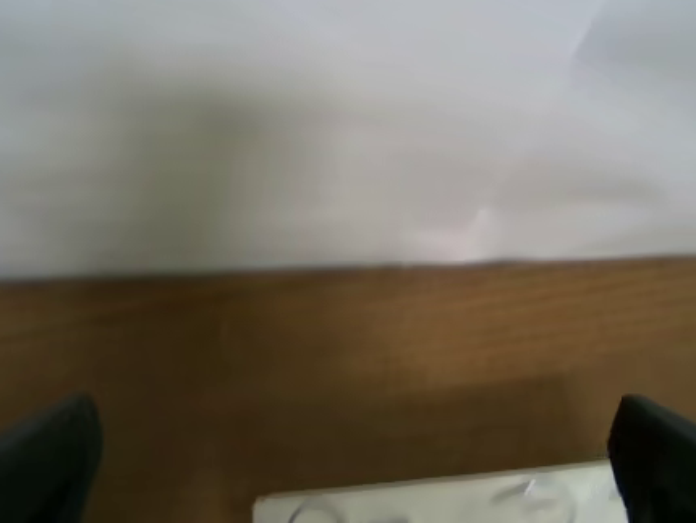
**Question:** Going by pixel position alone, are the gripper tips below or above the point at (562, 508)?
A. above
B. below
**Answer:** A

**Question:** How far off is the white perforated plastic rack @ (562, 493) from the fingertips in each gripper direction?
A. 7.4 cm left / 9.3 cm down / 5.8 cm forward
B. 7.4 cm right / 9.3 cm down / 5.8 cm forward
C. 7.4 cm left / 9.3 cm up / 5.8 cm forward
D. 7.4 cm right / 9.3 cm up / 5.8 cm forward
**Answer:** B

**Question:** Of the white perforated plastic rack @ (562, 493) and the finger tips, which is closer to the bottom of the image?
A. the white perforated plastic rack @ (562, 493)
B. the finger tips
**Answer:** A

